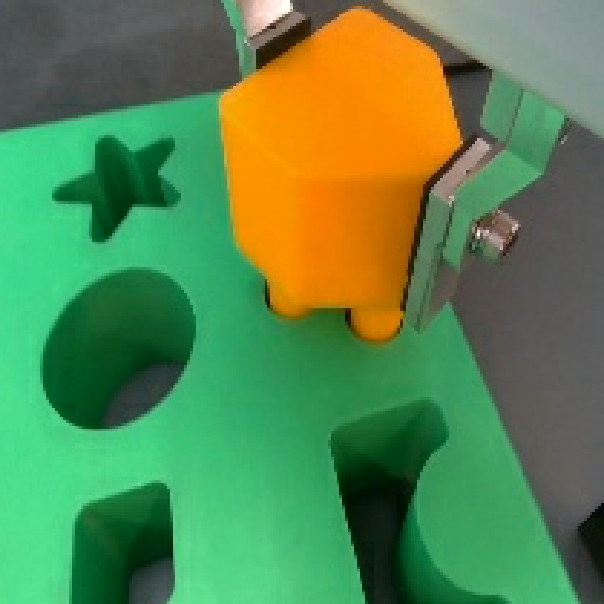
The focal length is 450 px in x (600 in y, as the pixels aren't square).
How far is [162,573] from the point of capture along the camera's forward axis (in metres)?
0.155

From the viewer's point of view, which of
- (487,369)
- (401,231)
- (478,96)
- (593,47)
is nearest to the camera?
(593,47)

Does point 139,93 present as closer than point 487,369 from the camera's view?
No

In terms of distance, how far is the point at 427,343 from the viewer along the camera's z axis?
153 millimetres

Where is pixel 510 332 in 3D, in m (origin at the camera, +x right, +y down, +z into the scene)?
(0.102, 0.011, 0.216)

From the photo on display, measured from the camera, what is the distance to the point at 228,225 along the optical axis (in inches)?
7.18

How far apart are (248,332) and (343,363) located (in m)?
0.034

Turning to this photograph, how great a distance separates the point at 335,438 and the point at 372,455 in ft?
0.069

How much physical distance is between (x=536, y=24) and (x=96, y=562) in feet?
0.483

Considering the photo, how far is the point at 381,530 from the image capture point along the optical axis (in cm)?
16.6

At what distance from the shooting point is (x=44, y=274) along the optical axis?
171 mm

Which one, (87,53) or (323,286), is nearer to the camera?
(323,286)

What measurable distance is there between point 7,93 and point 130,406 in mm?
191

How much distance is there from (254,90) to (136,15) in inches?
8.21

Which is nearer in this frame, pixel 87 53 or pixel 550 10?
pixel 550 10

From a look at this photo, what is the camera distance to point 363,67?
0.433 ft

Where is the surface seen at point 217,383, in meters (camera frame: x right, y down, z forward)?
(-0.027, 0.020, 0.147)

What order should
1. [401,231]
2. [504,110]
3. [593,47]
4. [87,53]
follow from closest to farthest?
1. [593,47]
2. [504,110]
3. [401,231]
4. [87,53]

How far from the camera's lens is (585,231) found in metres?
0.250

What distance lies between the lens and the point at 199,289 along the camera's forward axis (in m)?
0.167

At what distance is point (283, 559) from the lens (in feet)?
0.393

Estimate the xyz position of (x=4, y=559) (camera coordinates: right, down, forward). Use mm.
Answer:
(-80, 52, 122)

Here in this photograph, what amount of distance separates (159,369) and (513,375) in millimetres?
162
